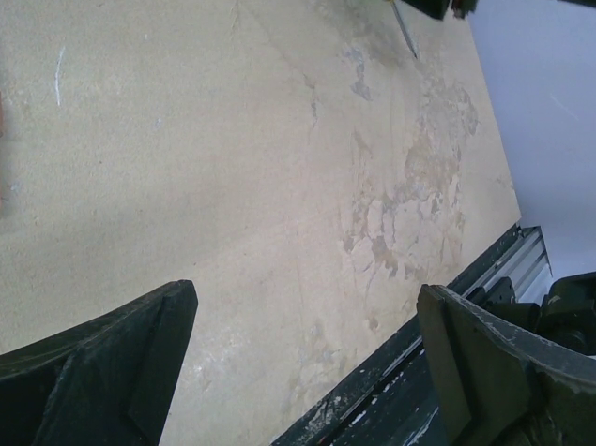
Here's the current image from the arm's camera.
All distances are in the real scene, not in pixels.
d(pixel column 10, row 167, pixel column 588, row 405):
25.5 centimeters
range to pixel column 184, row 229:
27.4 centimeters
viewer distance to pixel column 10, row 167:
21.7 centimeters
